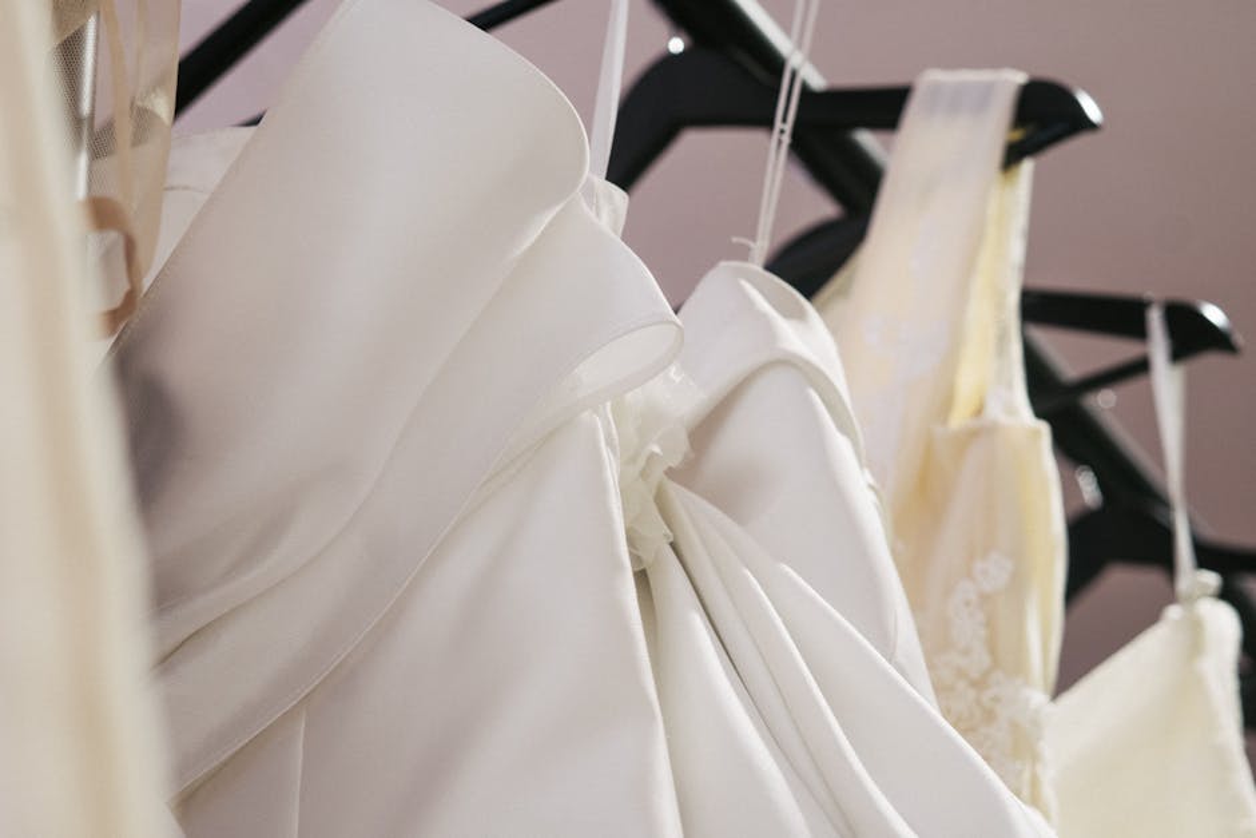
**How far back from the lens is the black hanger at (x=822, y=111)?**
42.5 inches

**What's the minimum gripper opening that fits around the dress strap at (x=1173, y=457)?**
0.5 inches

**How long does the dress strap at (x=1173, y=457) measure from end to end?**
7.3 inches

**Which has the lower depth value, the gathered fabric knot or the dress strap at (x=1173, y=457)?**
the gathered fabric knot

